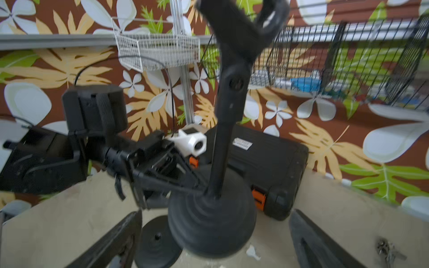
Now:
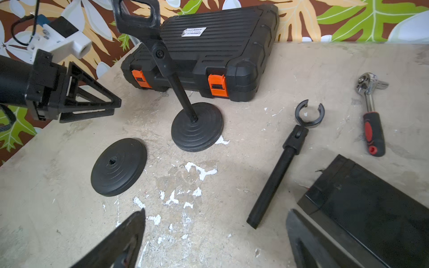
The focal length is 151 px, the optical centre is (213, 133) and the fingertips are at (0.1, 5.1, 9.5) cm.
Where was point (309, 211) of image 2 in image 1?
out of view
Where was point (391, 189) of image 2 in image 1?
out of view
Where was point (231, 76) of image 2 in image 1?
[271, 200]
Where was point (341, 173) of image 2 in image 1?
out of view
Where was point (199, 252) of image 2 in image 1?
out of view
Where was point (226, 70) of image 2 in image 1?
[268, 193]
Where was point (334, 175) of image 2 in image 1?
out of view
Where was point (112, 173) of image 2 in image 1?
[154, 251]
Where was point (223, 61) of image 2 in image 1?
[266, 184]
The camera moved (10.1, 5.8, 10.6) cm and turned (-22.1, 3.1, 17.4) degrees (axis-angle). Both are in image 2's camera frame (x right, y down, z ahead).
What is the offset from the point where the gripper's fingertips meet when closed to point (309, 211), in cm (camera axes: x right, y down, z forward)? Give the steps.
In image 1: out of view, so can't triangulate
Estimated depth ≈ 18.3 cm
Right of the camera ≈ 11.7 cm
Down from the camera ≈ 8.9 cm
Offset = (right, down, depth) - fingertips = (11.7, 8.9, 18.3) - (0.1, 5.1, 9.5) = (11.6, 3.8, 8.8) cm
Is that point where the fingertips would close? no
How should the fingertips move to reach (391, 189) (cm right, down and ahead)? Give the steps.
In image 1: out of view, so can't triangulate
Estimated depth ≈ 15.3 cm
Right of the camera ≈ 18.1 cm
Down from the camera ≈ 5.3 cm
Offset = (right, down, depth) - fingertips = (18.1, 5.3, 15.3) - (0.1, 5.1, 9.5) = (18.0, 0.2, 5.8) cm
Is that point where the fingertips would close? no
